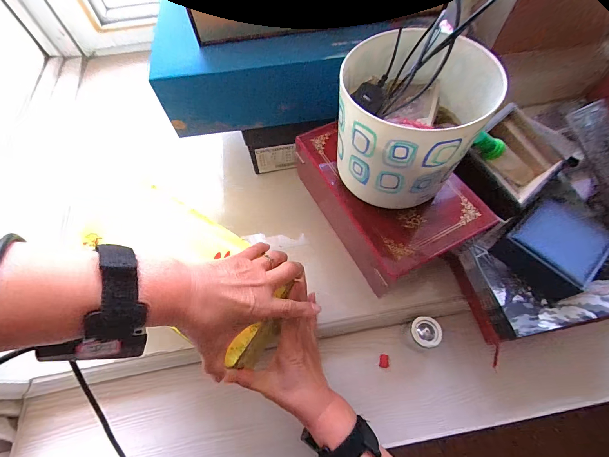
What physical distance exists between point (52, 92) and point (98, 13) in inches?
7.96

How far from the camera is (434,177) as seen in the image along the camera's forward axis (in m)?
0.27

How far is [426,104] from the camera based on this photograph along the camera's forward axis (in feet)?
0.97

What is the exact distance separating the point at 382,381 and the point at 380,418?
0.05 m

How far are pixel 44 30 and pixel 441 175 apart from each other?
0.85 m

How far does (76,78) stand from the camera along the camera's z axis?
0.67 metres

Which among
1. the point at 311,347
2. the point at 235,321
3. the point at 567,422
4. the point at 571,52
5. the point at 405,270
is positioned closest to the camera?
the point at 235,321

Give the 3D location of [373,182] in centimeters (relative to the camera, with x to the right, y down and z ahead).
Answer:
(6.7, -4.4, 28.6)

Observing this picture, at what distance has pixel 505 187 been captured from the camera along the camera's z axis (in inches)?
13.71

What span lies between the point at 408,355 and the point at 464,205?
240 millimetres

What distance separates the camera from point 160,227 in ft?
1.71

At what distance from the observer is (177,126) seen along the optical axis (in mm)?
401

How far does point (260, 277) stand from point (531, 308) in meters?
0.32

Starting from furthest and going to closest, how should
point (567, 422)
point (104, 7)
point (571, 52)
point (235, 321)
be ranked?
point (567, 422), point (104, 7), point (571, 52), point (235, 321)

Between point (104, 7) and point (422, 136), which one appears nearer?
point (422, 136)

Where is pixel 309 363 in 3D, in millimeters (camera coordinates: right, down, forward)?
(5, 159, 346)

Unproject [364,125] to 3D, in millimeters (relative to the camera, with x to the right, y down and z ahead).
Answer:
(49, -84, 238)

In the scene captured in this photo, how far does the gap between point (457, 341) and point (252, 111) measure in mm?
434

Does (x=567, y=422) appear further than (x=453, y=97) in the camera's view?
Yes

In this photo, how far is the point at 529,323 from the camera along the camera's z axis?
33.8cm

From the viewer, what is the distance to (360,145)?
0.851ft

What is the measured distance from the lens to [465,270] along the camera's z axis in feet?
1.32
